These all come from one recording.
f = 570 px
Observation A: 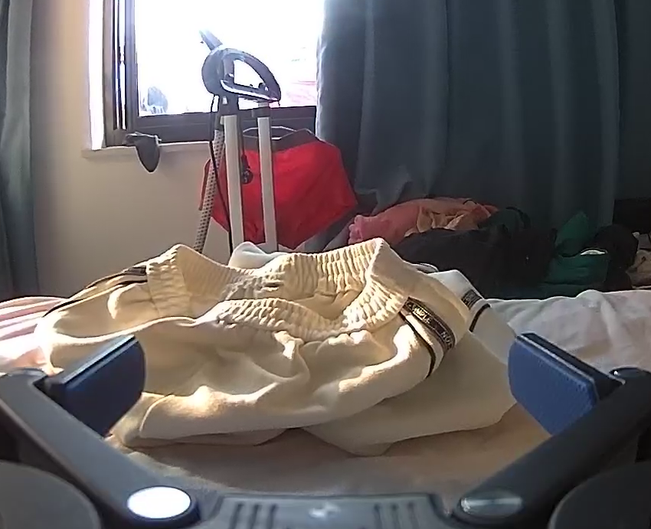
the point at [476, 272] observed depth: 116 cm
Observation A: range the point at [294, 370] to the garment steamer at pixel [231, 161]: 83 cm
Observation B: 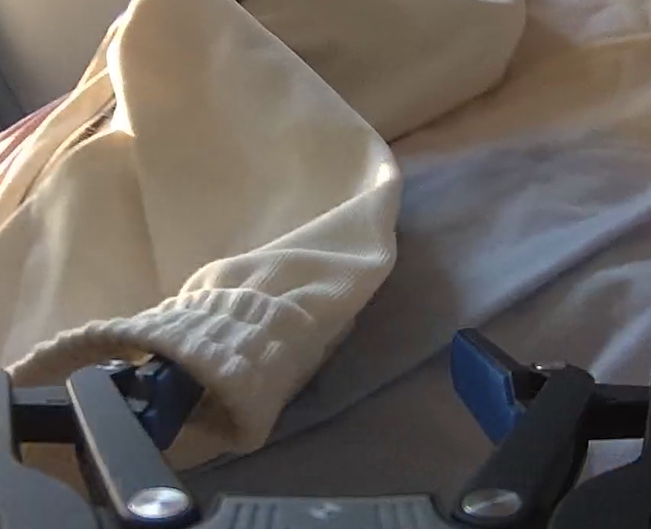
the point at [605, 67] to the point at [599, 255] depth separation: 9 cm
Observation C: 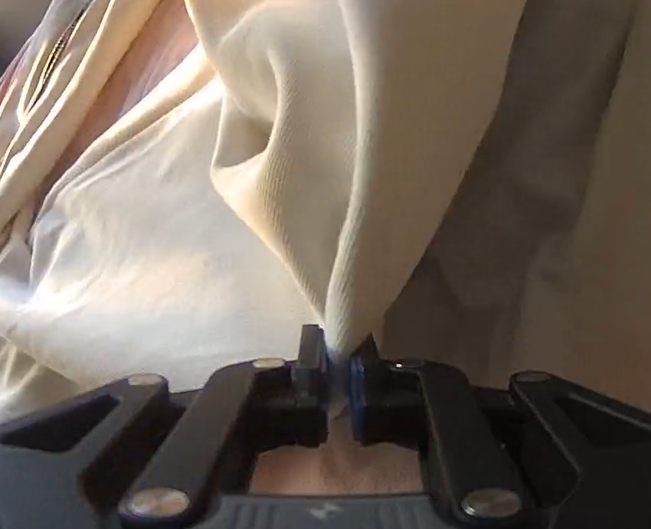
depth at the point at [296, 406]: 10 cm
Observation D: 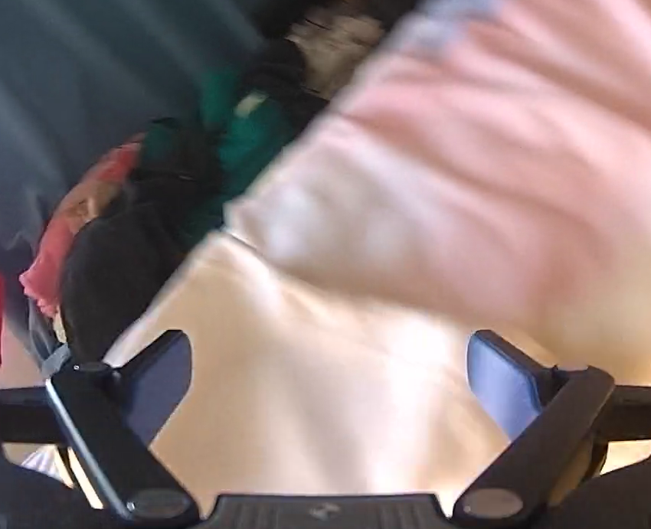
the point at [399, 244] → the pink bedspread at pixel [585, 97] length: 12 cm
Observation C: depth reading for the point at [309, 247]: 14 cm
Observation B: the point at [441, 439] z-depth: 18 cm
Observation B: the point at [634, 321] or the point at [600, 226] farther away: the point at [600, 226]
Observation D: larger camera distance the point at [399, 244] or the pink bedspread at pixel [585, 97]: the point at [399, 244]
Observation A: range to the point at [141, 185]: 179 cm
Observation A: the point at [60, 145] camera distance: 179 cm
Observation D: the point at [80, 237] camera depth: 87 cm
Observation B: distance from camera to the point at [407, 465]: 18 cm
